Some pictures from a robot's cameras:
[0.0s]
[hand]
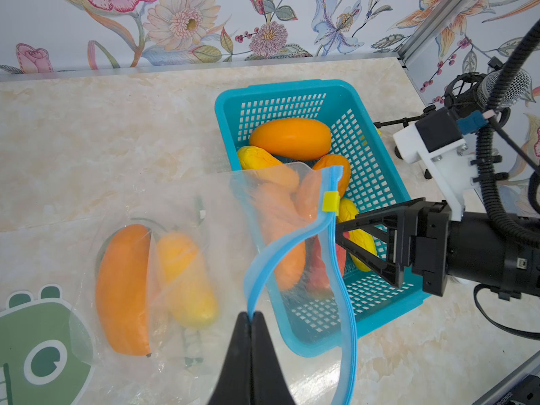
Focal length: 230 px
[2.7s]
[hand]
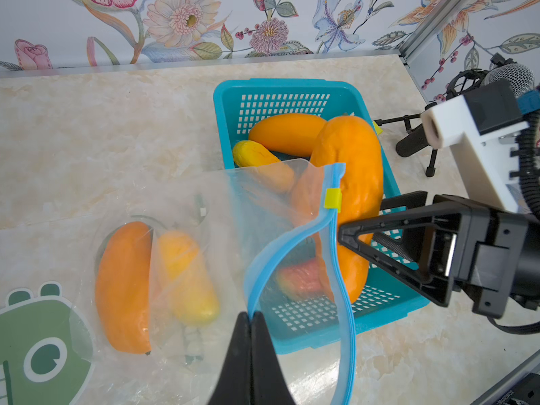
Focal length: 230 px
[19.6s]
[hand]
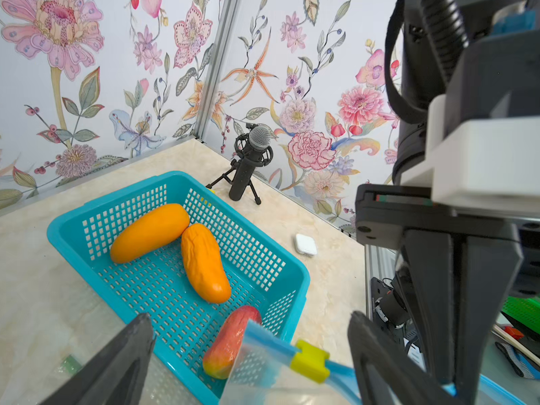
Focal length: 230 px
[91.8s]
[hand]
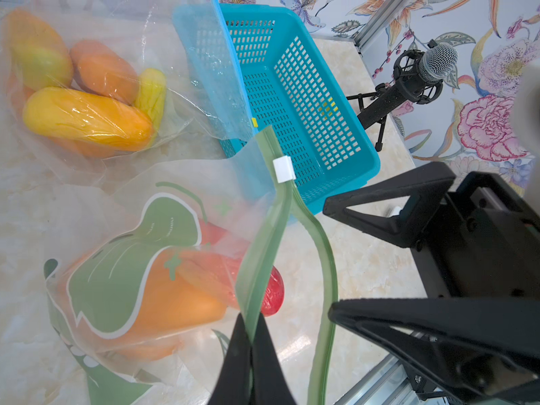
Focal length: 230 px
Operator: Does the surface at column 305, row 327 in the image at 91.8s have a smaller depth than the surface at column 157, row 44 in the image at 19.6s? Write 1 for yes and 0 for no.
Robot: 1
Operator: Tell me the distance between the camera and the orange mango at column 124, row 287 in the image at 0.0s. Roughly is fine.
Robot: 248 millimetres
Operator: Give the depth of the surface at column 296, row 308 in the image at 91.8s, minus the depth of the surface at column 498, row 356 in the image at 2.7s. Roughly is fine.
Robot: -74 millimetres
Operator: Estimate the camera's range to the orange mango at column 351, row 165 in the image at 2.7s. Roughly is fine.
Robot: 245 millimetres
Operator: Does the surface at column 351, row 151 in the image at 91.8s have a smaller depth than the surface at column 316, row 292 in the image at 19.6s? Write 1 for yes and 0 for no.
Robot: 1
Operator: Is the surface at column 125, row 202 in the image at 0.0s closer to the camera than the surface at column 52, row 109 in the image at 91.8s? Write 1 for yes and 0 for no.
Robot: 0
